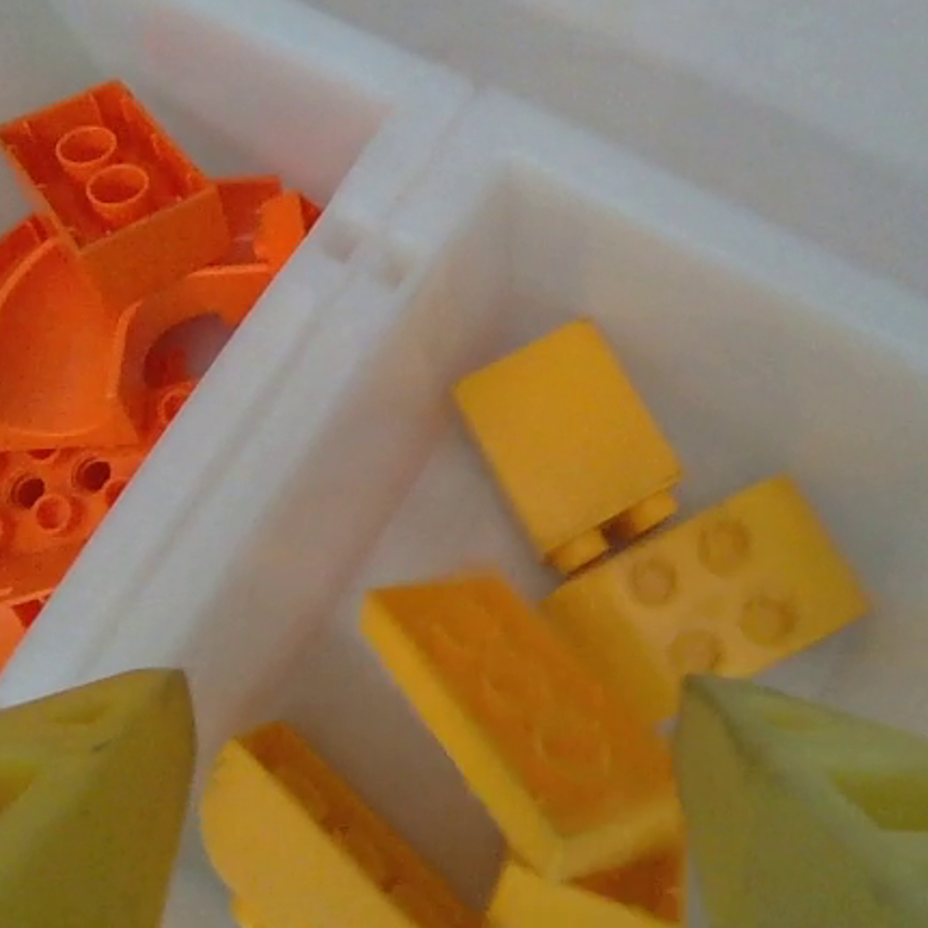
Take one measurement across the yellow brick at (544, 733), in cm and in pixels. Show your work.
True span ~ 5.6 cm
Edge pixels: (440, 584), (630, 857)
Span in the image = sqrt((630 - 440)**2 + (857 - 584)**2) = 333 px
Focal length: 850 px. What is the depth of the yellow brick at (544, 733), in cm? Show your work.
Depth = focal length * true span / span in the image = 850 * 5.6 / 333 = 14.3 cm
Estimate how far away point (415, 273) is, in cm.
13.1
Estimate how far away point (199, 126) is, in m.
0.20
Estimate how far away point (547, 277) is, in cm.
16.0
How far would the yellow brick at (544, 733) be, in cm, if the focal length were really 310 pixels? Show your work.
Depth = focal length * true span / span in the image = 310 * 5.6 / 333 = 5.2 cm
